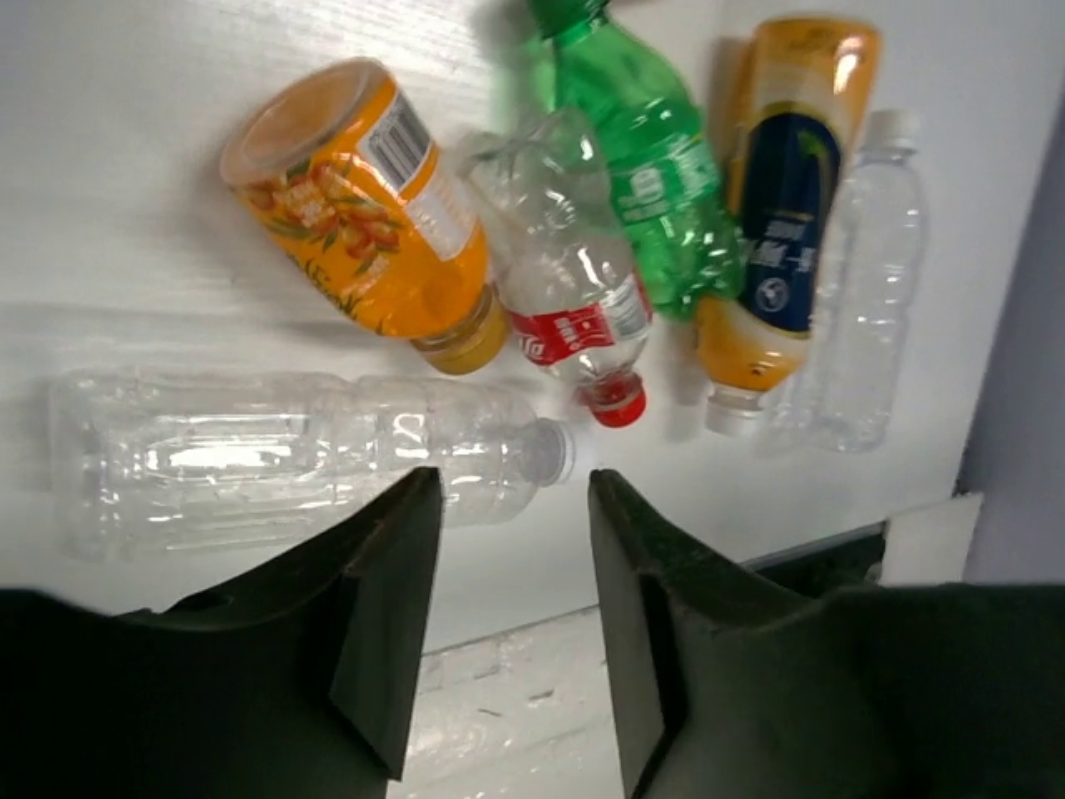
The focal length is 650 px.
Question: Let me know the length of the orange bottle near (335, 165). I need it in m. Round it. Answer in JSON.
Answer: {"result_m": 0.12}

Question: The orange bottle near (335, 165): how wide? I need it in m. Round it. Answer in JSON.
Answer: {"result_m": 0.06}

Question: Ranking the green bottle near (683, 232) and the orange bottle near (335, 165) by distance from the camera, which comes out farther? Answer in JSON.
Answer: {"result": "green bottle"}

